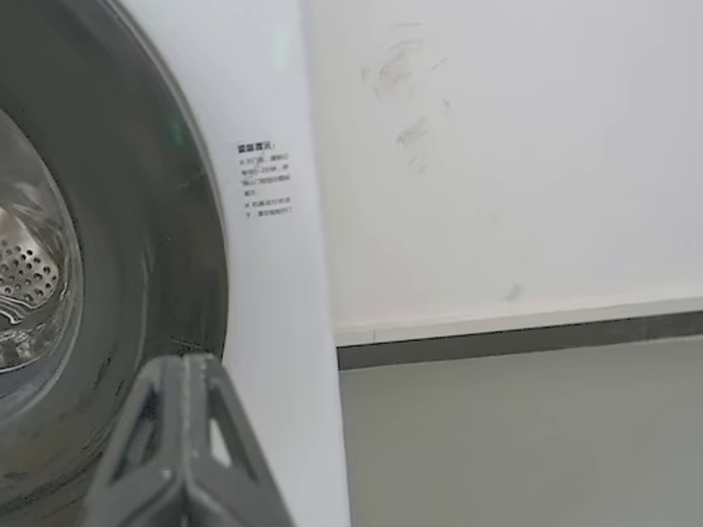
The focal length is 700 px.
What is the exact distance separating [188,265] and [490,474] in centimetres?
65.6

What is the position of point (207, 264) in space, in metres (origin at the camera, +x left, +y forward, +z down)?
(0.084, 0.405, -0.001)

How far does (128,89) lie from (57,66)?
1.71 inches

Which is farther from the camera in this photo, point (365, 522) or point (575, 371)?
point (575, 371)

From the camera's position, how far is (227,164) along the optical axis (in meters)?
0.432

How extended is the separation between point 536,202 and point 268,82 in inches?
29.96

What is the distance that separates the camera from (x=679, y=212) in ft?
3.759

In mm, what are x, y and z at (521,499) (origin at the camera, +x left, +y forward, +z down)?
(-202, 892, 287)

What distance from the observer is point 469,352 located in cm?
118.9

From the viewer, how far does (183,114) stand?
0.377m

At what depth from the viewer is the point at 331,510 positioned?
0.542 metres

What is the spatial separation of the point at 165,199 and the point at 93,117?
0.197 ft

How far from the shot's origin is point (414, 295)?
114.6cm

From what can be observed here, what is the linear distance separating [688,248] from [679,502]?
16.73 inches

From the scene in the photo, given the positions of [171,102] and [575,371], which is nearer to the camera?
[171,102]

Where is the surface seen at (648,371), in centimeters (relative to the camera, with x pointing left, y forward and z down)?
(-42.3, 113.7, 16.2)

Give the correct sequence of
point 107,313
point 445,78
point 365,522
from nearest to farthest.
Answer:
point 107,313, point 365,522, point 445,78

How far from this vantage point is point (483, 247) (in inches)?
44.47

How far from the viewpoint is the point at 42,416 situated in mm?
470

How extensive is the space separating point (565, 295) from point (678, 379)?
191mm

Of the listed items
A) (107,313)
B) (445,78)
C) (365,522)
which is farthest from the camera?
(445,78)

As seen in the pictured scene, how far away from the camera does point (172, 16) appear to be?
398 mm

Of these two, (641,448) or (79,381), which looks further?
(641,448)
